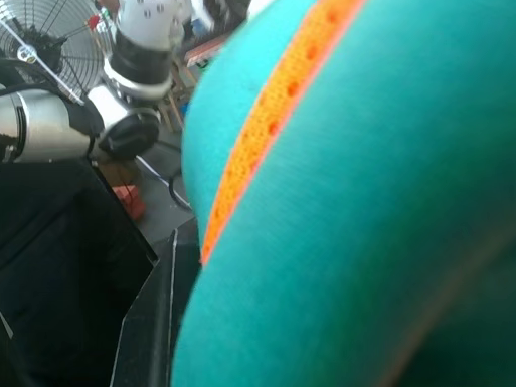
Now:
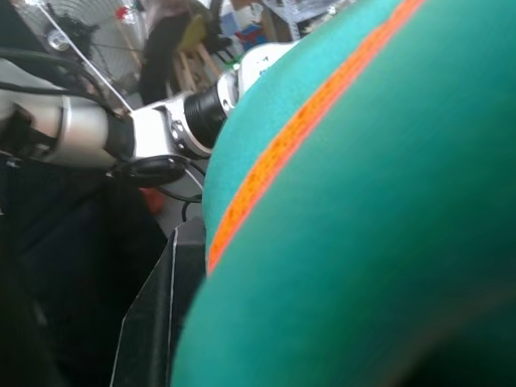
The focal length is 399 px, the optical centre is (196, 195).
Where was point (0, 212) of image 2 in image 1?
out of view
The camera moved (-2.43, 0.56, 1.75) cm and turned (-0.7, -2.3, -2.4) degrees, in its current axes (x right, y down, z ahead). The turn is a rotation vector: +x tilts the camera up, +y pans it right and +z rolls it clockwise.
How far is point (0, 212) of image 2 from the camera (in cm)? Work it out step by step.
In image 1: out of view, so can't triangulate
Depth by eye ≈ 24.0 cm
